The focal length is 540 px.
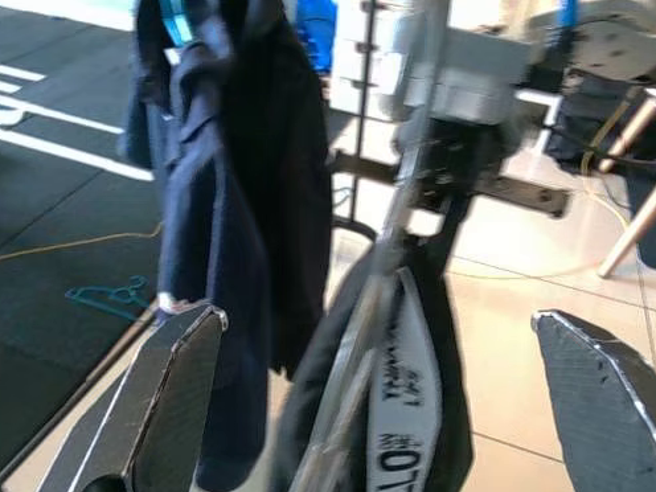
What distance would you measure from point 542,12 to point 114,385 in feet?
0.75

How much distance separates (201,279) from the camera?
1.845 ft

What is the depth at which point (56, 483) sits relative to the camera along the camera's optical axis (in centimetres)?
6.6

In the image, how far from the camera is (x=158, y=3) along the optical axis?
1.991ft

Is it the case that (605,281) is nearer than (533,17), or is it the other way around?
(533,17)

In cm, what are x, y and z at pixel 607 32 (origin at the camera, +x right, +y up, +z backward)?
(13.8, 10.5, -26.0)

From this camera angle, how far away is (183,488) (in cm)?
8.2

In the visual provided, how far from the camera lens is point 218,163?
0.51 m

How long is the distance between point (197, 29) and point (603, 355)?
0.57 m

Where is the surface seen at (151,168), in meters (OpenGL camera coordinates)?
(-0.238, 0.104, -0.728)

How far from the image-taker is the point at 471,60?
222 millimetres

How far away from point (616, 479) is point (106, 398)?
0.07 meters

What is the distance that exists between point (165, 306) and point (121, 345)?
0.62 metres

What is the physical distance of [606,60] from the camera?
0.907 feet

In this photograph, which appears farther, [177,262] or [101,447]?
[177,262]

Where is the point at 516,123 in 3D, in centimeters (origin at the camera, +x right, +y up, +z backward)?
(8.6, 5.6, -24.2)

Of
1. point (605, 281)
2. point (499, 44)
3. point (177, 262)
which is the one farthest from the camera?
point (605, 281)

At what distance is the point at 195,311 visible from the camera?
0.331 feet

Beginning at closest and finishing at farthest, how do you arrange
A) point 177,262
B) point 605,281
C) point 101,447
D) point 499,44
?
point 101,447 < point 499,44 < point 177,262 < point 605,281

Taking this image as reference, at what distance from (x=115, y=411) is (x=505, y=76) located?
0.677 feet

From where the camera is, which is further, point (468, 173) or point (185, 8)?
point (185, 8)

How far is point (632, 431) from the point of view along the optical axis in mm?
74

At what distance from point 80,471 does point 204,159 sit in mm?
470
